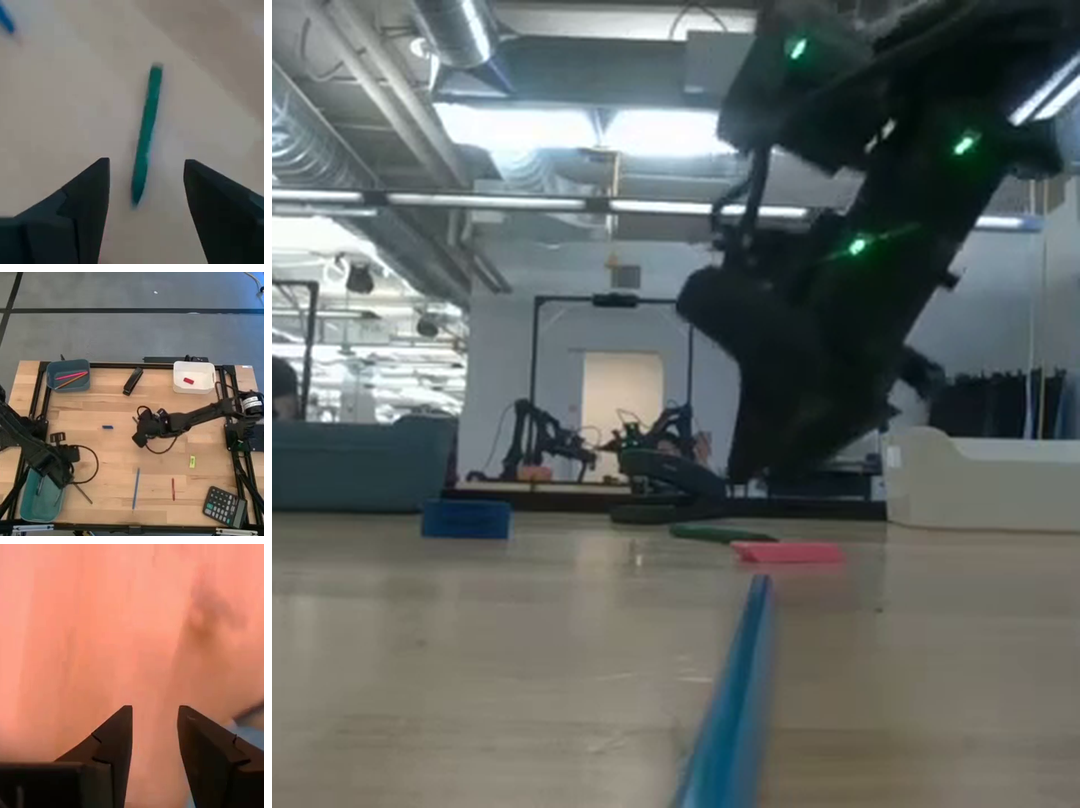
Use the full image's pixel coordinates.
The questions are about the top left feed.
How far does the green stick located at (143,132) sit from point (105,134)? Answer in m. Approximately 0.024 meters
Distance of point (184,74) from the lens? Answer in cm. Approximately 16.1 centimeters
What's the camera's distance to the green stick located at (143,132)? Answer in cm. Approximately 14.8 centimeters
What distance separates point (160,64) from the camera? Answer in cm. Approximately 16.2 centimeters
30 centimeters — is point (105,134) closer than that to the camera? Yep
